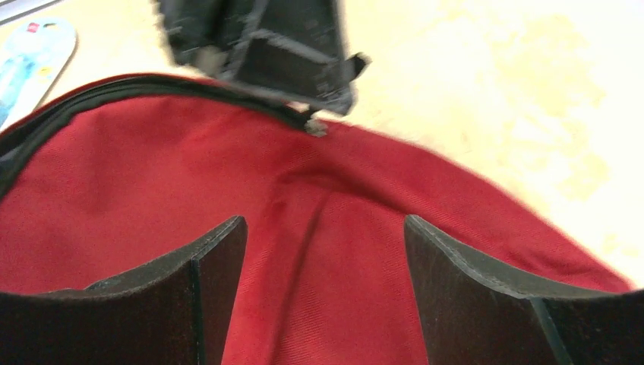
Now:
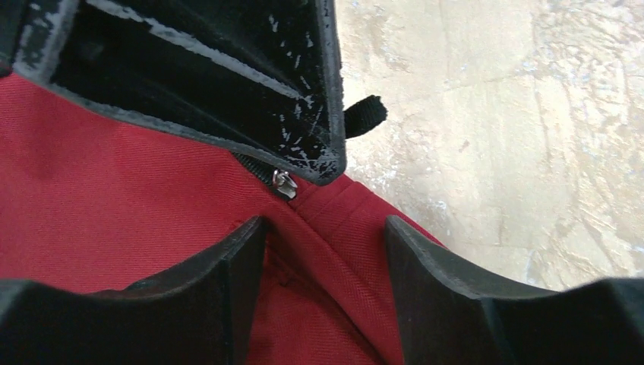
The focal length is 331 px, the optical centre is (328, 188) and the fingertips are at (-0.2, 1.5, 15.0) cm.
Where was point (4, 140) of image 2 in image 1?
[60, 187]
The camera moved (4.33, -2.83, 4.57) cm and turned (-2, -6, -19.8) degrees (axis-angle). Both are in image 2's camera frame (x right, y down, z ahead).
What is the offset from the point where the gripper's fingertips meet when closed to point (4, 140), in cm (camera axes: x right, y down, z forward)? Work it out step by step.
Match in image 1: (60, 187)
Lens distortion: small
With the camera's turn undone = (60, 187) rotated by (2, 6, 19.8) degrees = (128, 97)
Disparity in x = 128 - 4 = 124 px
Pixels from centre = 128 - 328 = -200 px
Depth = (focal length * move right - pixels from centre * move ahead) / disparity = (331 * 4.33 - (-200) * 4.57) / 124 = (1433.23 - (-914)) / 124 = 2347.23 / 124 = 18.9 cm
Right of the camera ≈ -18.8 cm
Down from the camera ≈ -2.8 cm
Offset = (right, down, depth) - fingertips = (-18.8, -2.8, 18.9) - (-0.2, 1.5, 15.0) = (-18.6, -4.3, 3.9) cm
If I closed now, would that point be between the fingertips? no
